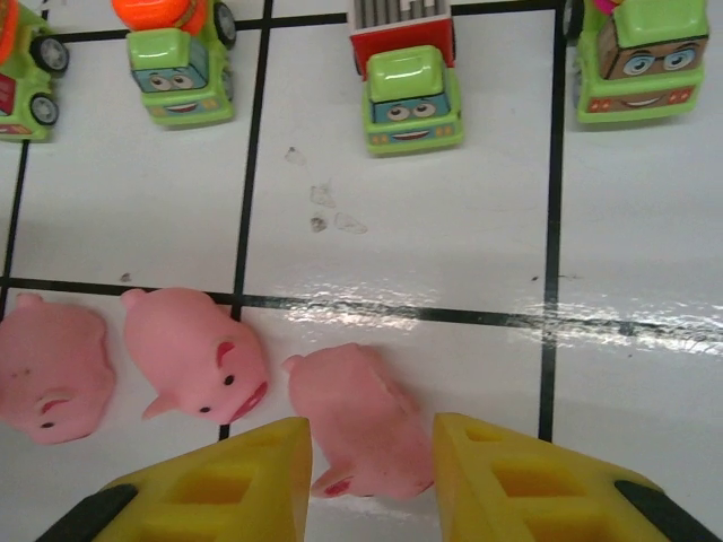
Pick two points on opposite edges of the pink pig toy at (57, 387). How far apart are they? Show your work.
True size ~ 4.5 cm
Endpoints: (57, 304), (57, 443)
Size in the image = 443 - 304 = 139 px
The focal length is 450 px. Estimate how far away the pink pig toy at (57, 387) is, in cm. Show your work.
Depth = focal length * true size / size in the image = 450 * 4.5 / 139 = 14.6 cm
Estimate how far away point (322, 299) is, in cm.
14.5
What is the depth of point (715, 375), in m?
0.120
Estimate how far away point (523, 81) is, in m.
0.139
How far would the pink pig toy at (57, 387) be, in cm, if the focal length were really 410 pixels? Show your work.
Depth = focal length * true size / size in the image = 410 * 4.5 / 139 = 13.3 cm
